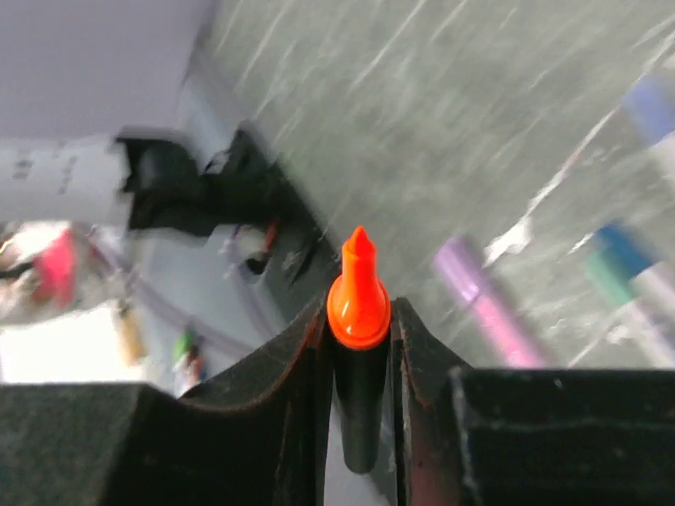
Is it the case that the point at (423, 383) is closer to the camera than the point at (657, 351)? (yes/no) yes
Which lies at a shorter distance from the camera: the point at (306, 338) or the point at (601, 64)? the point at (306, 338)
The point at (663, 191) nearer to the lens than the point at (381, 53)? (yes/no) yes
